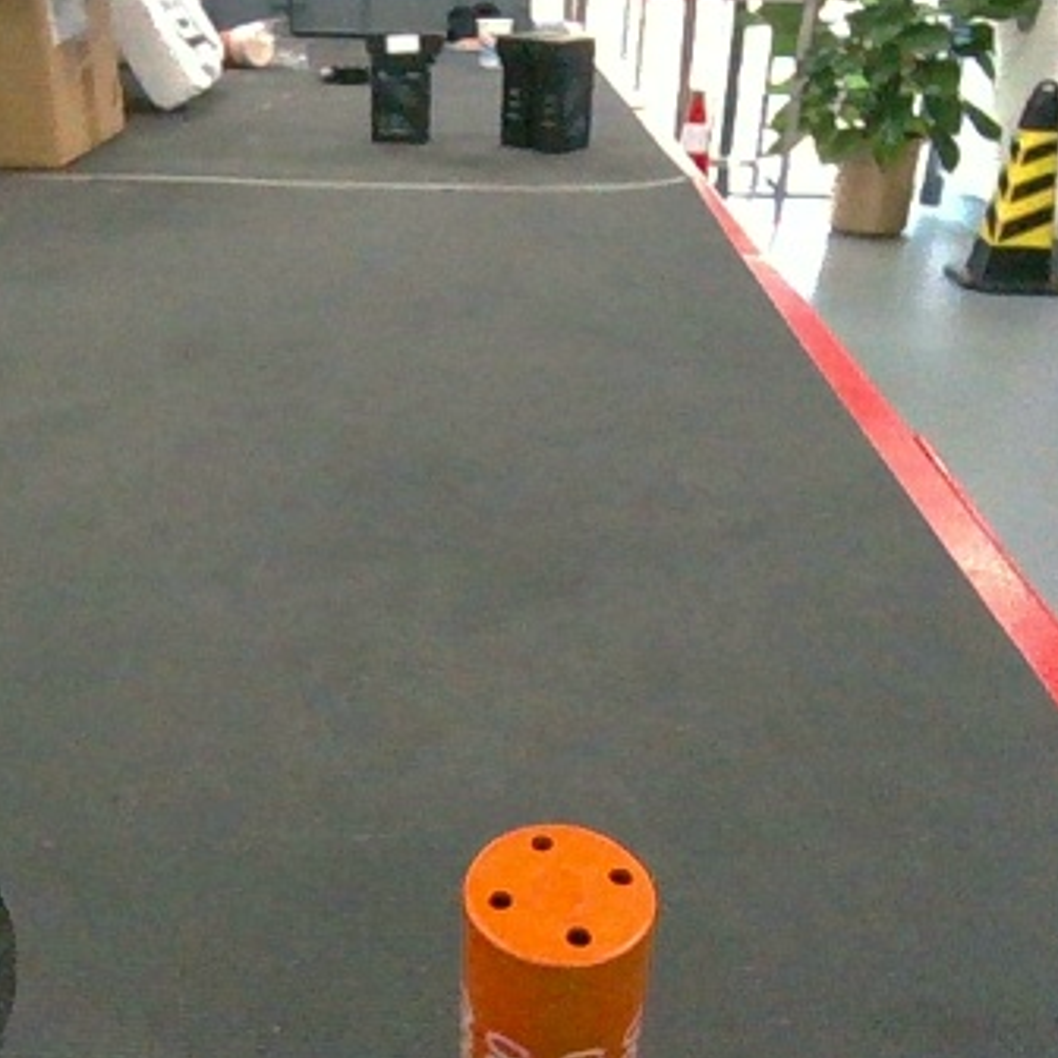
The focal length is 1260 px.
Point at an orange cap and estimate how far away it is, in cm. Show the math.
Pixel: (558, 1002)
Edge pixels: (465, 1002), (644, 1006)
Size in the image = sqrt((644 - 465)^2 + (1006 - 1002)^2) = 179 px
True size ≈ 4.1 cm
Depth = focal length * true size / size in the image = 1260 * 4.1 / 179 = 28.9 cm
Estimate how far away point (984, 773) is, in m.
0.45
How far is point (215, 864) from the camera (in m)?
0.41
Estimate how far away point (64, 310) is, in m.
0.97
